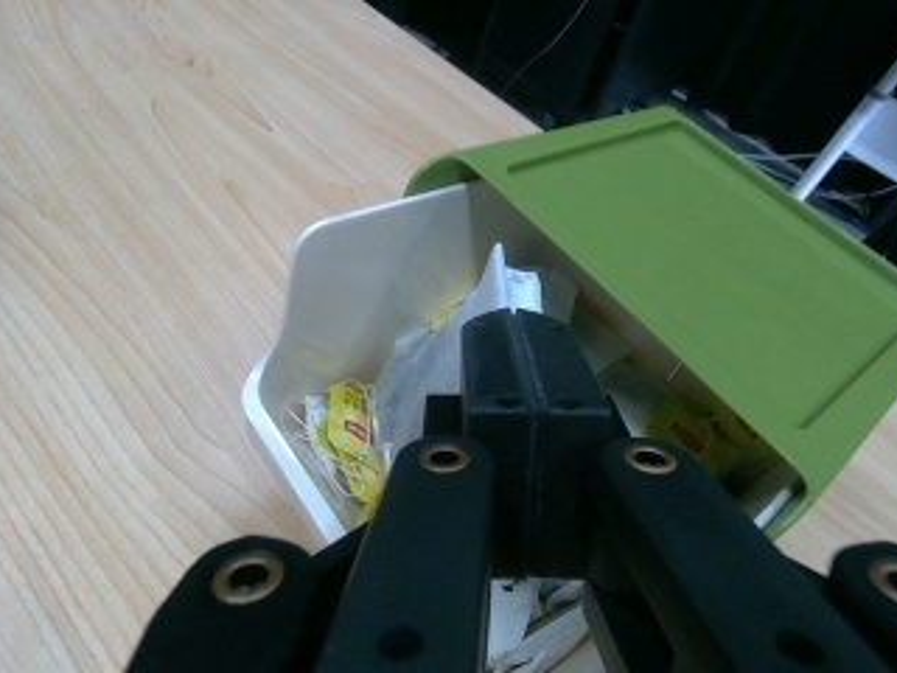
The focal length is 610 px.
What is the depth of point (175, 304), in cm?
29.0
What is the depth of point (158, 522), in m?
0.224
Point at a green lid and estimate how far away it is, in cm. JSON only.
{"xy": [794, 321], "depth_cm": 18.7}
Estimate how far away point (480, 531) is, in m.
0.061
